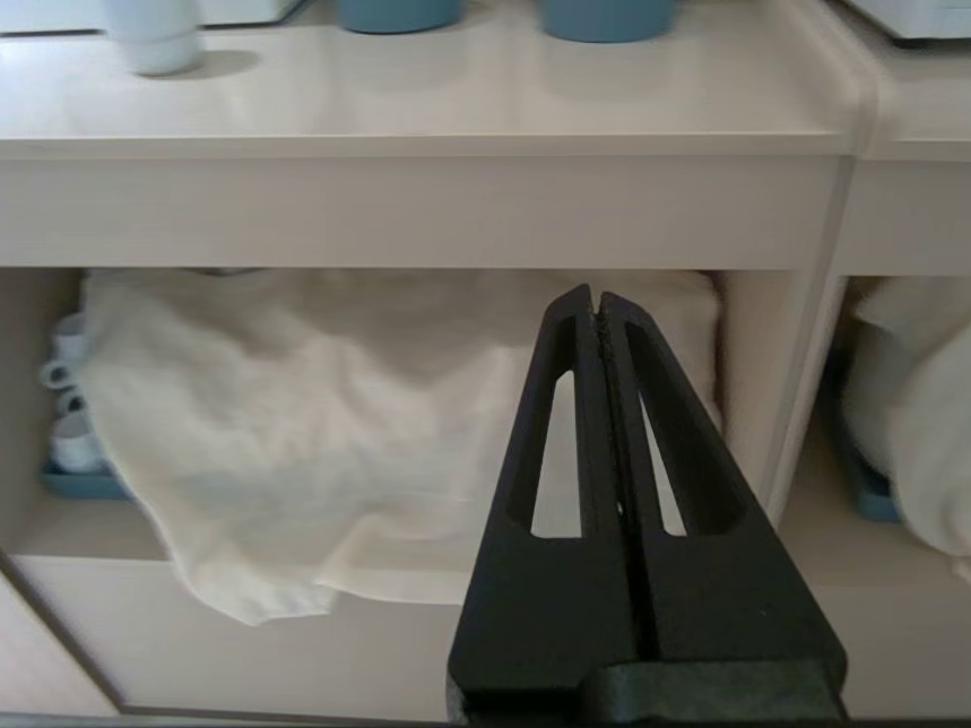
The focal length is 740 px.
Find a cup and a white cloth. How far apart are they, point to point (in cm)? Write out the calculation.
Cup: at (147, 1), depth ≈ 54.7 cm
White cloth: at (302, 395), depth ≈ 77.2 cm
Difference across the image ≈ 31.5 cm
Depth difference = 77.2 - 54.7 = 22.5 cm
Distance = sqrt(difference across the image^2 + depth difference^2) = sqrt(31.5^2 + 22.5^2) = 38.7 cm
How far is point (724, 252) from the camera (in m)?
0.518
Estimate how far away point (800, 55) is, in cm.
52.7
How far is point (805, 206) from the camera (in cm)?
48.9
